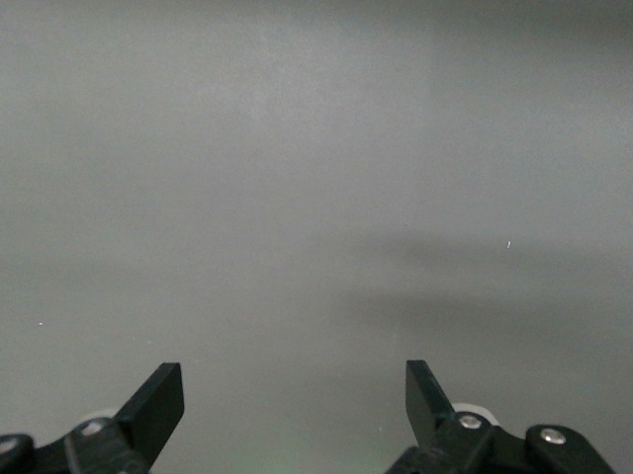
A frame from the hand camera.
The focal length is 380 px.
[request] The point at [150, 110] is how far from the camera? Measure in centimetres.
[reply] Estimated at 51.1 cm.
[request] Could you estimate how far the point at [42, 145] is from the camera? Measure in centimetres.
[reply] Its depth is about 54.1 cm.
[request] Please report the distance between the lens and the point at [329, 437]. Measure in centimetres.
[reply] I'd say 60.1 cm.
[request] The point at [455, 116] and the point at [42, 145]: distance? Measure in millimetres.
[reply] My estimate is 567 mm.
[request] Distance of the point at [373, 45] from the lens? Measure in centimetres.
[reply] Around 46.2 cm.
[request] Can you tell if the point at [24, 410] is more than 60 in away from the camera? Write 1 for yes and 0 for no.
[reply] 0
